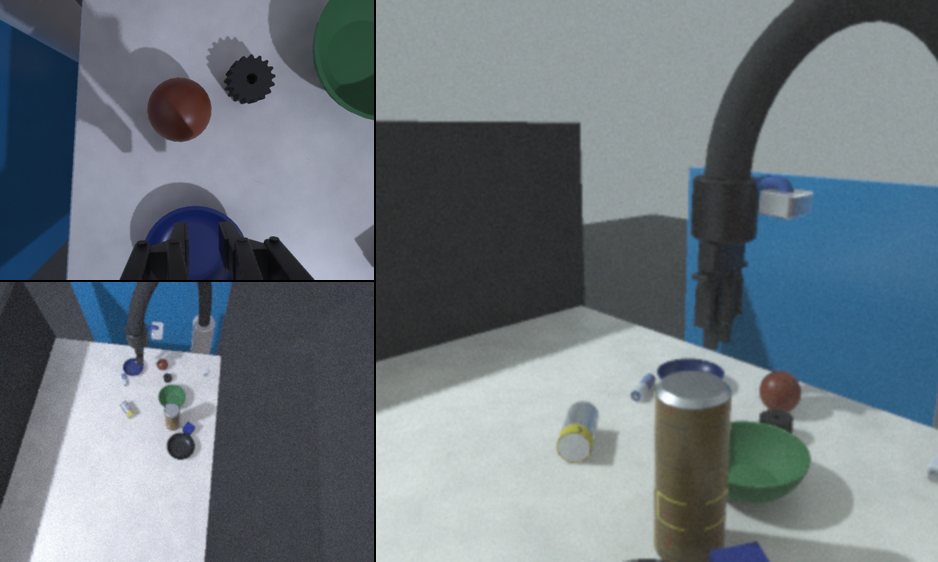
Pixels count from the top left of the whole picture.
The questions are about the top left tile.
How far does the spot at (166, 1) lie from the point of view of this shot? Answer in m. 0.209 m from the camera.
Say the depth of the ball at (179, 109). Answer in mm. 169 mm or so.
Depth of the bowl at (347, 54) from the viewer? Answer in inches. It's about 8.2 in away.
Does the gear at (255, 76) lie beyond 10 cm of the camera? Yes
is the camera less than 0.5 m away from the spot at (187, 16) Yes
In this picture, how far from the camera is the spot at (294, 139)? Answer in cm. Maybe 21.8 cm.
